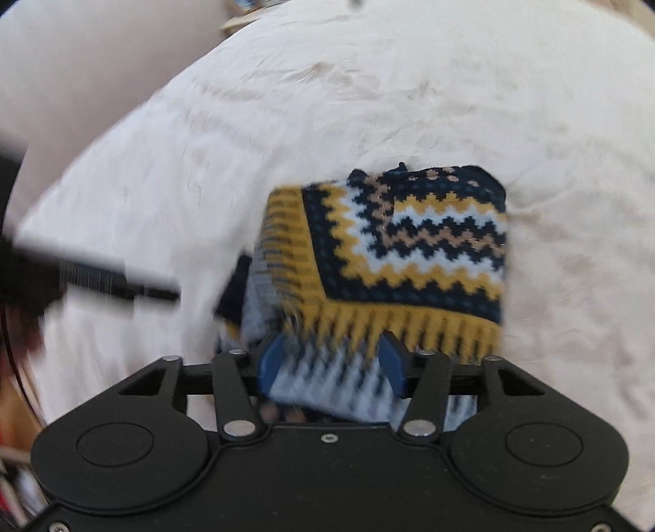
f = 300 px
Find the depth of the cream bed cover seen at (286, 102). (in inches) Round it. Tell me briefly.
16 in or so.

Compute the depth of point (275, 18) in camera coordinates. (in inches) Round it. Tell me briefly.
Approximately 27 in.

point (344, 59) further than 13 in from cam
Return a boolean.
True

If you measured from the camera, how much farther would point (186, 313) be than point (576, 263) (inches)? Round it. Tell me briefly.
3 in more distance.

